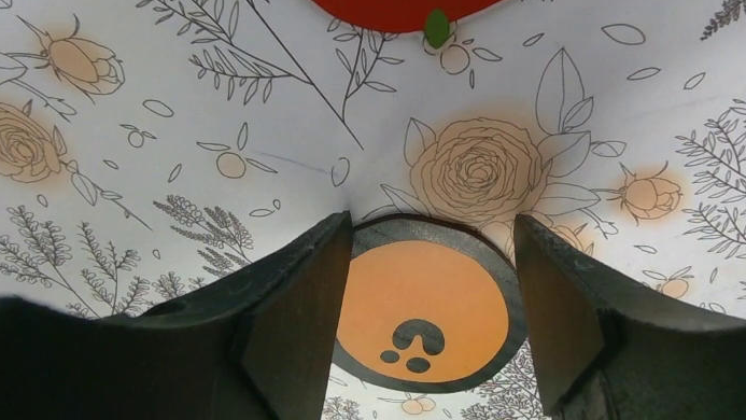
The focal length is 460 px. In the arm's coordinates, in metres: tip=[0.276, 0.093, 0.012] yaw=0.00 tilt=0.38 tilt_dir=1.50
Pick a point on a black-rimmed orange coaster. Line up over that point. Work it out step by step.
Black-rimmed orange coaster: at (431, 327)
Spot straight below the gripper: (431, 219)
Error right in the image ≈ 0.000 m
Error up in the image ≈ -0.051 m
Image right, in the arm's axes = (cos(yaw), sin(yaw)) = (cos(0.00), sin(0.00)) = (1.000, 0.000)
Image up, in the arm's axes = (-sin(yaw), cos(yaw)) = (0.000, 1.000)
Move = error right × image right + error up × image up = 0.000 × (1.000, 0.000) + (-0.051) × (0.000, 1.000) = (0.000, -0.051) m
Goal = tip + move = (0.276, 0.093) + (0.000, -0.051) = (0.276, 0.042) m
Distance to move = √(0.000² + (-0.051)²) = 0.051 m
Lined up before moving (within 0.02 m)? 0.051 ≥ 0.02, so no
